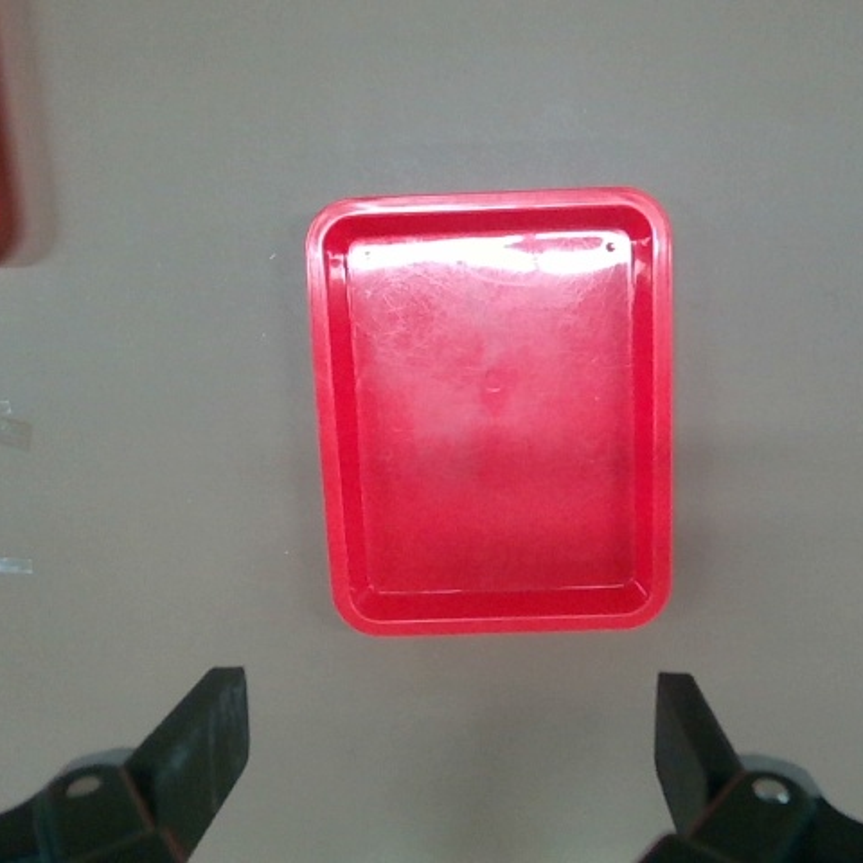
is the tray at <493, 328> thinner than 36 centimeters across yes
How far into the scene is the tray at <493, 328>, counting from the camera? 21.1 inches
